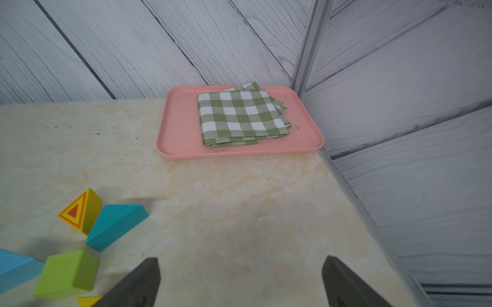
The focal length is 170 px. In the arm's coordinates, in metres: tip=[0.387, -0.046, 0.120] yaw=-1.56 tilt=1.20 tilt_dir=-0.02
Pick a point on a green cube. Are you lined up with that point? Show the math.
Green cube: at (67, 277)
Going straight down, the gripper lands at: (234, 292)
Gap right in the image ≈ -0.147 m
Gap up in the image ≈ 0.004 m
Image right, in the arm's axes = (cos(yaw), sin(yaw)) = (cos(-1.56), sin(-1.56)) = (0.011, -1.000)
Image up, in the arm's axes = (-sin(yaw), cos(yaw)) = (1.000, 0.011)
Move = gap right × image right + gap up × image up = -0.147 × (0.011, -1.000) + 0.004 × (1.000, 0.011) = (0.002, 0.147) m
Goal = tip + move = (0.387, -0.046) + (0.002, 0.147) = (0.389, 0.101) m
Distance to move = √(0.002² + 0.147²) = 0.147 m
Lined up (within 0.02 m)? 0.147 ≥ 0.02, so no
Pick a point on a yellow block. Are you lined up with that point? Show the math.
Yellow block: at (79, 214)
Going straight down, the gripper lands at: (234, 292)
Gap right in the image ≈ -0.172 m
Gap up in the image ≈ 0.059 m
Image right, in the arm's axes = (cos(yaw), sin(yaw)) = (cos(-1.56), sin(-1.56)) = (0.011, -1.000)
Image up, in the arm's axes = (-sin(yaw), cos(yaw)) = (1.000, 0.011)
Move = gap right × image right + gap up × image up = -0.172 × (0.011, -1.000) + 0.059 × (1.000, 0.011) = (0.057, 0.173) m
Goal = tip + move = (0.387, -0.046) + (0.057, 0.173) = (0.444, 0.127) m
Distance to move = √(0.057² + 0.173²) = 0.182 m
Lined up (within 0.02 m)? 0.182 ≥ 0.02, so no
